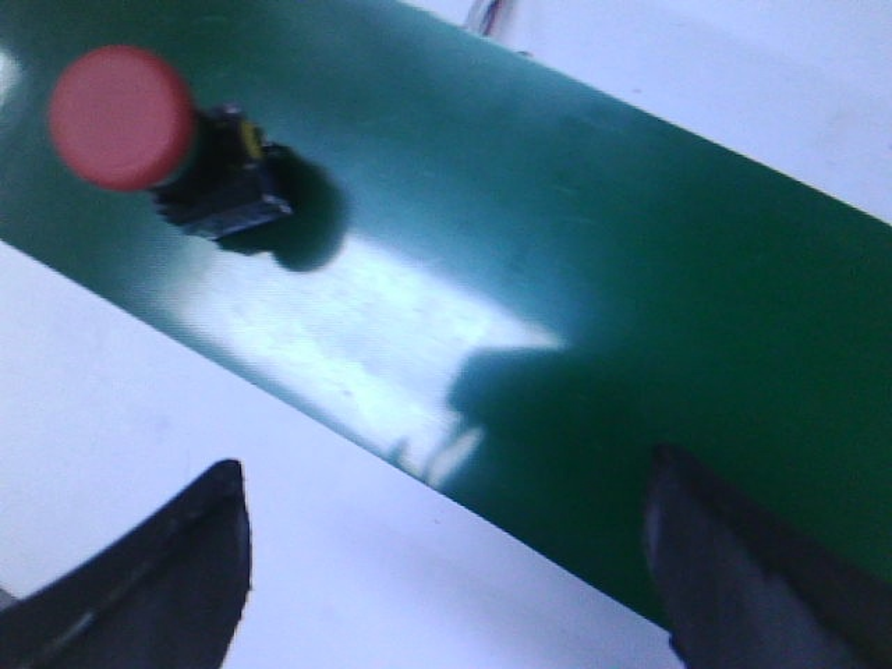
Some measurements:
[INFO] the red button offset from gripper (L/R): left: 7 cm
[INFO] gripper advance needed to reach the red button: 5 cm
